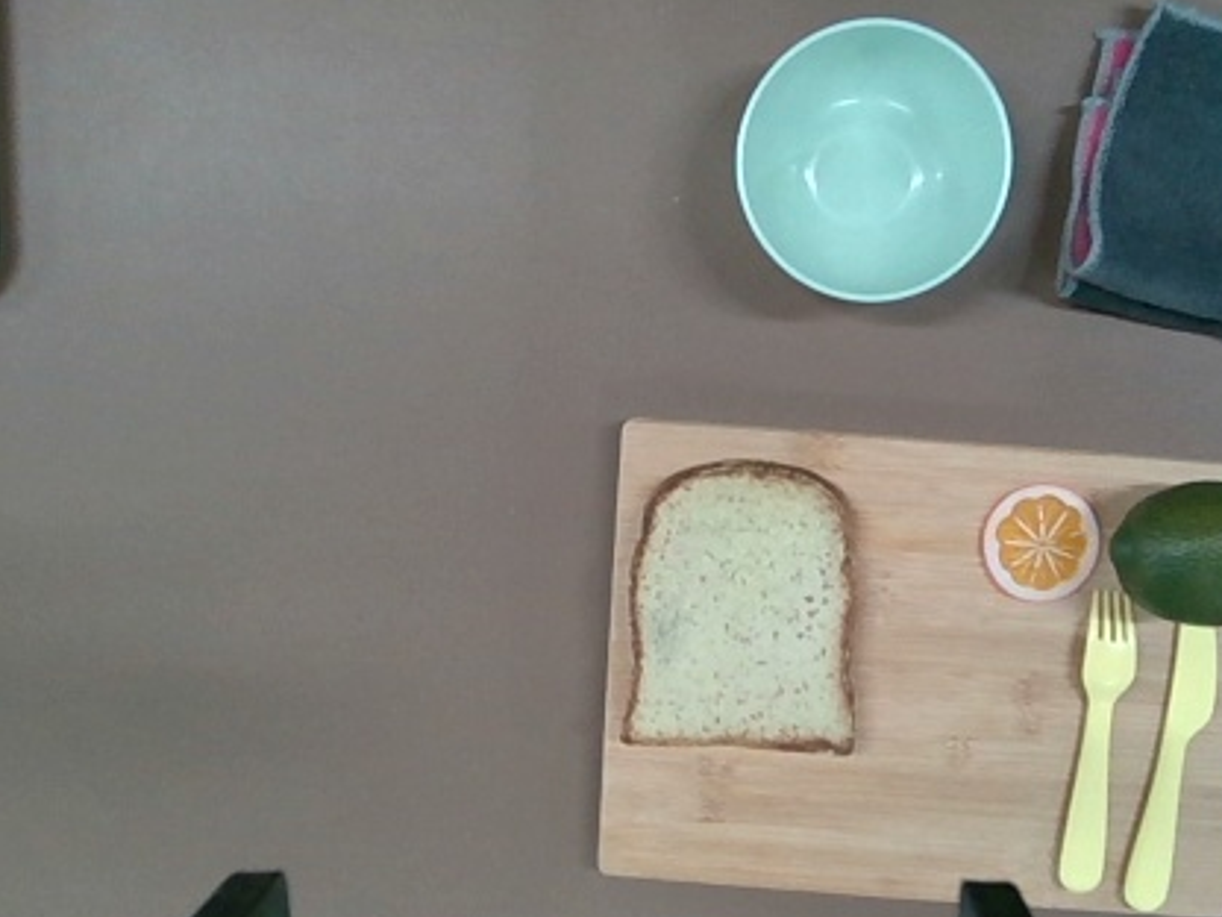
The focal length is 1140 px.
Q: Can you tell whether the pale slice at (744, 551) is broader than 6 cm?
(A) Yes
(B) No
A: A
Q: Jaw opening for the orange slice at (1038, 533)?
(A) 0.6 cm
(B) 2.6 cm
(C) 5.7 cm
(D) 1.2 cm
A: C
Q: i need the depth for the pale slice at (744, 551)
(A) 216.8 cm
(B) 109.2 cm
(C) 55.0 cm
A: C
Q: i need the depth for the cutting board
(A) 37.1 cm
(B) 142.3 cm
(C) 58.1 cm
(D) 90.9 cm
A: C
